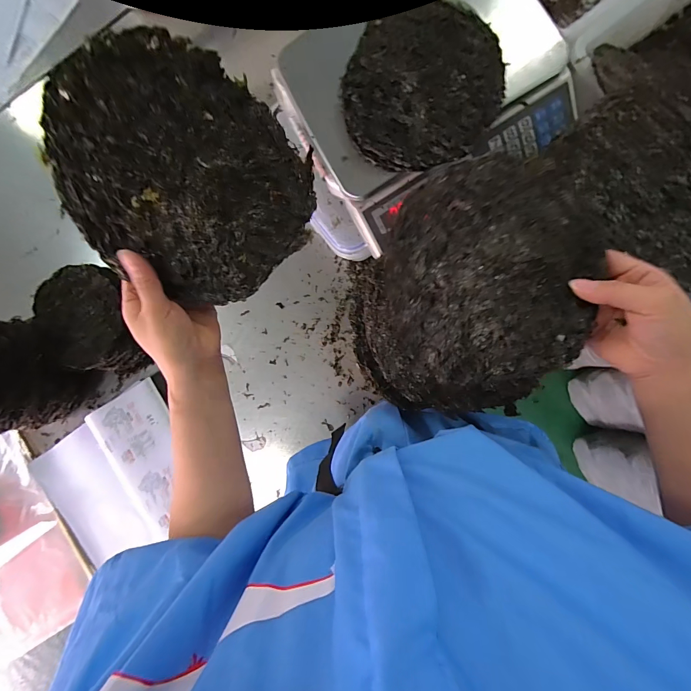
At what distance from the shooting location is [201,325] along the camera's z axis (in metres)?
0.328

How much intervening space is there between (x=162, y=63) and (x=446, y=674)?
0.407m

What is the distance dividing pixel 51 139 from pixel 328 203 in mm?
385

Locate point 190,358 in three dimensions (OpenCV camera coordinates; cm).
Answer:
(-13.8, 1.2, 31.0)

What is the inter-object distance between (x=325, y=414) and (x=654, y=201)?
0.619 metres

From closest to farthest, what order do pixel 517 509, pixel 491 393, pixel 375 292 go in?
1. pixel 517 509
2. pixel 491 393
3. pixel 375 292

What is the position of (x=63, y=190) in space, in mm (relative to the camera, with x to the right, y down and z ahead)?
(-225, -124, 278)

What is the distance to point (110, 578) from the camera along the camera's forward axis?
300 millimetres

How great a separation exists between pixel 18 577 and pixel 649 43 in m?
1.675

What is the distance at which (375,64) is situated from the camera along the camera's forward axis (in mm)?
439

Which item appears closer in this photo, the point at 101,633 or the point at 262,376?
the point at 101,633

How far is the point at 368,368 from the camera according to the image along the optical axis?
1.421 ft

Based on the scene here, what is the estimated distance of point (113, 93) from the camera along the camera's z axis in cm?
25.8

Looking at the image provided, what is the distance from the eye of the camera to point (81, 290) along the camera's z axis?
27.80 inches

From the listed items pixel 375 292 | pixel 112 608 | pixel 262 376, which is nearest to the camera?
pixel 112 608

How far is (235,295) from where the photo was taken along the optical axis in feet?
0.996

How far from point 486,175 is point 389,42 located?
277 millimetres

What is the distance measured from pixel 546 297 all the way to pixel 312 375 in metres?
0.546

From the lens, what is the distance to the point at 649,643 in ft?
0.508

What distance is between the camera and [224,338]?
2.528ft

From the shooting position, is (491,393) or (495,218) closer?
(495,218)

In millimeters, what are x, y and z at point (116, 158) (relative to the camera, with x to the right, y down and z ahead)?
(-180, -147, 274)

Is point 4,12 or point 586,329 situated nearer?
point 586,329
